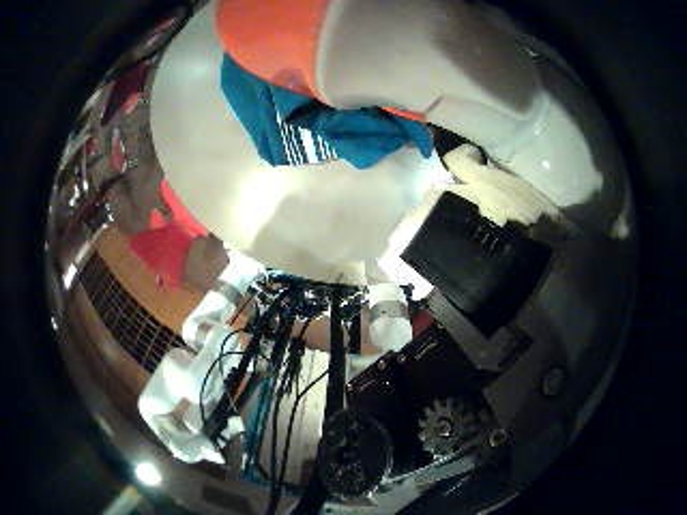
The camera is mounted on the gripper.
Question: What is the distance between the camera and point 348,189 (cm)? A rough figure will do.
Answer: 26

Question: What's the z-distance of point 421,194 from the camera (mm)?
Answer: 245

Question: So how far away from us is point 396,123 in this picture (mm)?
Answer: 153

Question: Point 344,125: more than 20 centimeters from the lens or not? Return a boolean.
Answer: False

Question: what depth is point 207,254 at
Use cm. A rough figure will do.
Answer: 164

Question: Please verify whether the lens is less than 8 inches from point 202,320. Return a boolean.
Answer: False

